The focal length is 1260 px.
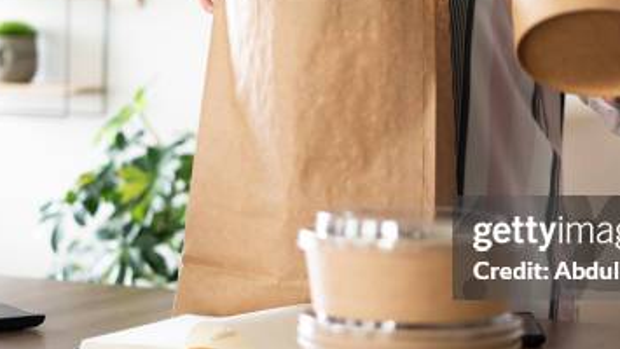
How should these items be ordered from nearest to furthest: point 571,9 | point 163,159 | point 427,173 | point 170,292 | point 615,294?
point 571,9 < point 427,173 < point 170,292 < point 615,294 < point 163,159

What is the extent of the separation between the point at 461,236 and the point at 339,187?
284mm

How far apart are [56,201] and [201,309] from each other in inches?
97.1

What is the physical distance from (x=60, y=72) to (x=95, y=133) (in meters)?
0.21

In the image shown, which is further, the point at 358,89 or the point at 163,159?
the point at 163,159

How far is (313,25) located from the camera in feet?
3.51

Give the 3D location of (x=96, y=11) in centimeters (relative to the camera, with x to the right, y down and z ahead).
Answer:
(-58, -45, 346)

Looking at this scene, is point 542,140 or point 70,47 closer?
point 542,140

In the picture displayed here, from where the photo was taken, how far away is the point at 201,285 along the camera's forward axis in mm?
1119

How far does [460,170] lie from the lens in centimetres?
141

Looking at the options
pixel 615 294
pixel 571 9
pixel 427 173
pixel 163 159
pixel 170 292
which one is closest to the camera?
pixel 571 9

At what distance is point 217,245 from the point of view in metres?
1.11

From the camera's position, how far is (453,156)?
108 cm

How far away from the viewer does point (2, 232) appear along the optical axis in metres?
3.66

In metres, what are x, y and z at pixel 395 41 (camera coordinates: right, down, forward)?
(0.07, -0.11, 1.06)

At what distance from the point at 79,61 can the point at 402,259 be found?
2877 mm

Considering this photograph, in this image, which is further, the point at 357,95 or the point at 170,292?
the point at 170,292

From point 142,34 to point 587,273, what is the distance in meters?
1.68

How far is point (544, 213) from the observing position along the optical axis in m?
1.50

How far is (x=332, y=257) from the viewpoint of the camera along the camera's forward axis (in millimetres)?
762

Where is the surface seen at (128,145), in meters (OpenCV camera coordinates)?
(-0.45, -0.07, 3.15)

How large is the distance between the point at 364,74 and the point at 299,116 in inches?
2.5

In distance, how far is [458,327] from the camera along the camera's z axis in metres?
0.77
